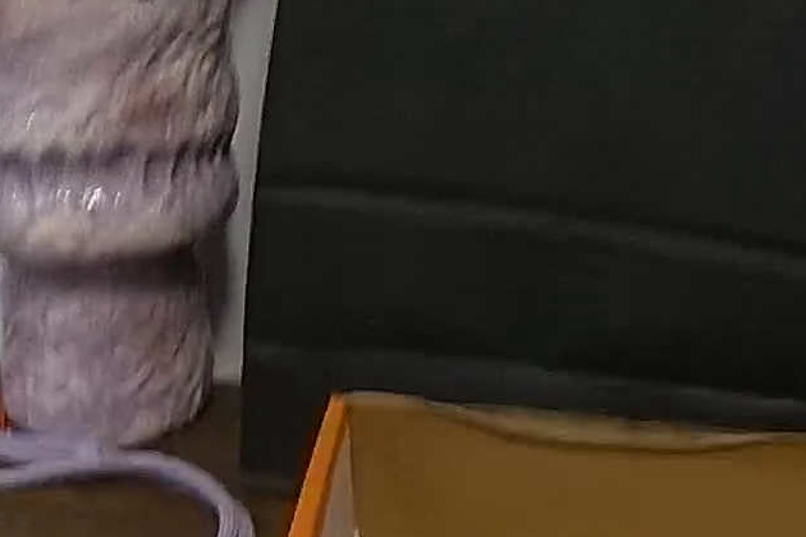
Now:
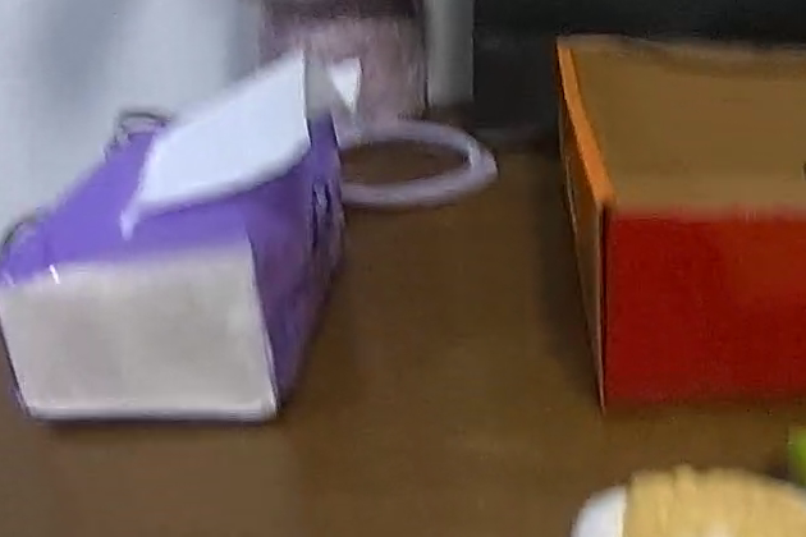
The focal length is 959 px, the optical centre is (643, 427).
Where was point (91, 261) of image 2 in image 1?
out of view
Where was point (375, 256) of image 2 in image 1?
out of view
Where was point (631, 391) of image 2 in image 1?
out of view
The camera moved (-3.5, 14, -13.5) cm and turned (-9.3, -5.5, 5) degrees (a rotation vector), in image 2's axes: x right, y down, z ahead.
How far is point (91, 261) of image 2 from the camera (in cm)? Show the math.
In image 1: out of view, so can't triangulate
Depth ~ 26.4 cm
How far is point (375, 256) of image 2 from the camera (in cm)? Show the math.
In image 1: out of view, so can't triangulate
Depth ~ 41.0 cm
